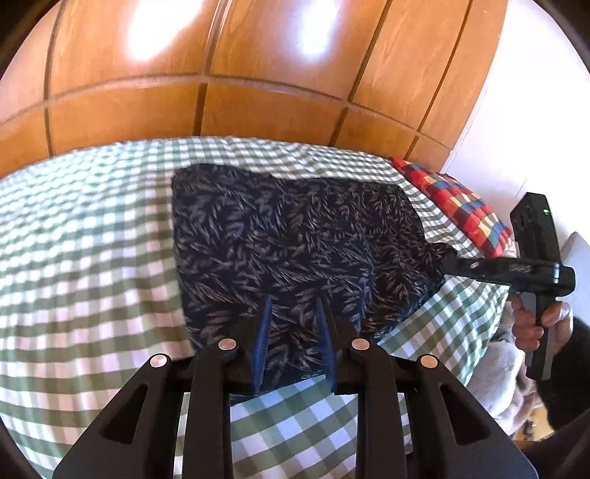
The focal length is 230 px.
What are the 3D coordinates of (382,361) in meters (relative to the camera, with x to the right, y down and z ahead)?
(0.031, 0.039, 0.066)

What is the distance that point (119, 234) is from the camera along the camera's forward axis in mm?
193

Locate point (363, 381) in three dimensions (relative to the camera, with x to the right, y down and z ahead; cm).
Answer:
(2.3, 4.4, 6.1)

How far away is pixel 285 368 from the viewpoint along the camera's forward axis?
0.413 feet

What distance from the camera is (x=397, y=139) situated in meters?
0.705

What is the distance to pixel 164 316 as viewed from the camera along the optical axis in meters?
0.155

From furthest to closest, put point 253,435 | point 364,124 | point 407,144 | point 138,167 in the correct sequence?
1. point 407,144
2. point 364,124
3. point 138,167
4. point 253,435

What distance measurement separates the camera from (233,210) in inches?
8.24

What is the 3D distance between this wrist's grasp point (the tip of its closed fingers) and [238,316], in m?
0.045

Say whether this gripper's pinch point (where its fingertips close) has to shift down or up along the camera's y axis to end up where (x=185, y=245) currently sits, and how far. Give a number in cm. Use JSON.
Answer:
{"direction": "up", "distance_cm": 3.5}

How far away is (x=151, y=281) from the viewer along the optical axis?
0.173 meters

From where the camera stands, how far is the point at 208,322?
141 mm

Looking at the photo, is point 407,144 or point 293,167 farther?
point 407,144

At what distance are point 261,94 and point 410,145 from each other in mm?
631

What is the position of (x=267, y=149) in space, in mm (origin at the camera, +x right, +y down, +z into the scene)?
(-50, -196, 429)

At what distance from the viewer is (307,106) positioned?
0.507m

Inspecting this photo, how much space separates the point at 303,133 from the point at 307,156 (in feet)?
0.559

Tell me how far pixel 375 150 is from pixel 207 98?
0.572 m

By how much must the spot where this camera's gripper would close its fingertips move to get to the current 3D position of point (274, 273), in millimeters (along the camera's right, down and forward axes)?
(-14, -12, 54)

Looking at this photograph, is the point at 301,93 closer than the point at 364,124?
Yes

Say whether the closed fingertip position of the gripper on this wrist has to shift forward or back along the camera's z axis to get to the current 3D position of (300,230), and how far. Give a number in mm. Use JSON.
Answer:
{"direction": "forward", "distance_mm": 96}

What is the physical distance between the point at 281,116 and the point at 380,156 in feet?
1.382

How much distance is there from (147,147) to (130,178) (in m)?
0.109

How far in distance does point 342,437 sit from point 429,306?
18.8 centimetres

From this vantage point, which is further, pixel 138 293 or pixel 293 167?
pixel 293 167

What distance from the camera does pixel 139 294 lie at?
16.1 cm

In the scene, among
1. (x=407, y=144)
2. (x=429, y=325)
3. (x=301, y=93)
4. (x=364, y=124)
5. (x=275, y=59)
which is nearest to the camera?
(x=429, y=325)
